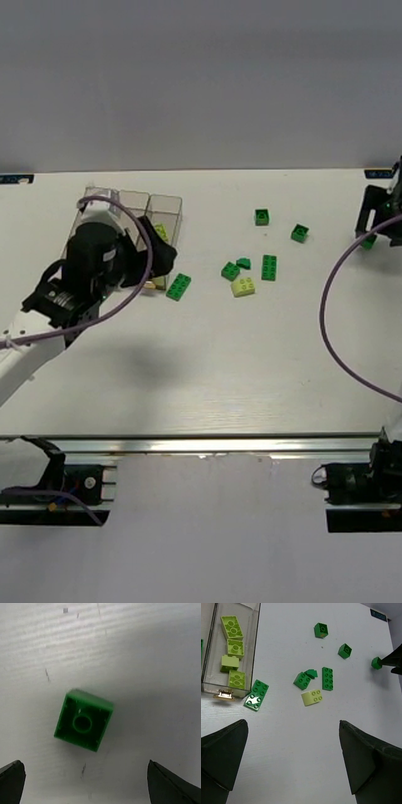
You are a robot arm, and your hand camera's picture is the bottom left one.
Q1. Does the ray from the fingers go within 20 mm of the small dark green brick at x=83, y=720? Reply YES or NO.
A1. YES

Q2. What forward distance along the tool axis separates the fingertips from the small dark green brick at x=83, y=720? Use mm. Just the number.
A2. 33

